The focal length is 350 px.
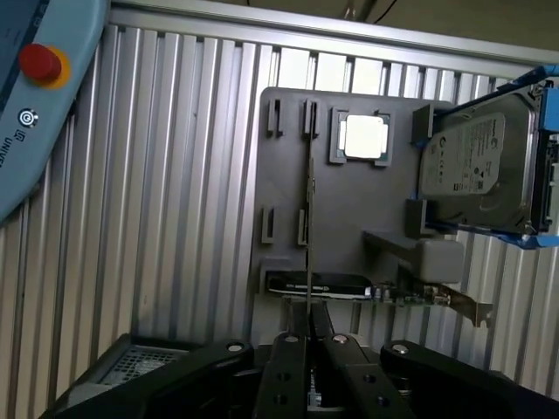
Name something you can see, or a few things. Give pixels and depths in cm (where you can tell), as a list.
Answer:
- silver hard drive (476, 166): 26.8 cm
- ram (309, 252)
- square silver processor chip (362, 137): 34.7 cm
- grey plastic parts holder (350, 219): 36.3 cm

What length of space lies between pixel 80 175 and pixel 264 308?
237 mm

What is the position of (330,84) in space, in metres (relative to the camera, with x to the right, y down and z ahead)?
(0.055, -0.138, 0.365)

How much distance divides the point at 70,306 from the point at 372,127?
1.194 feet

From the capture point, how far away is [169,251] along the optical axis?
36.3cm

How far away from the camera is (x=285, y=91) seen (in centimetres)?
35.5

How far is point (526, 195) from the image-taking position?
222 millimetres

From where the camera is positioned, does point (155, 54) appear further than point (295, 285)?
Yes

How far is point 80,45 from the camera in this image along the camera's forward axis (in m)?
0.305

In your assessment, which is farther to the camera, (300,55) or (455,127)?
(300,55)

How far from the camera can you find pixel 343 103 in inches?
14.10

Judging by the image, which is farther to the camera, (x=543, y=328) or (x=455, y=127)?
(x=543, y=328)

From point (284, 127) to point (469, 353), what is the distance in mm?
329

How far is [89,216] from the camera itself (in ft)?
1.163

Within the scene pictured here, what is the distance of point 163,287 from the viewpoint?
364 mm

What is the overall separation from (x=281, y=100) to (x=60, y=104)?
0.202m

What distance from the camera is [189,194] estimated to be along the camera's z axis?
1.191 feet

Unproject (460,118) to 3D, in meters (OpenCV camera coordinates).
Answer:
(0.157, -0.082, 0.294)
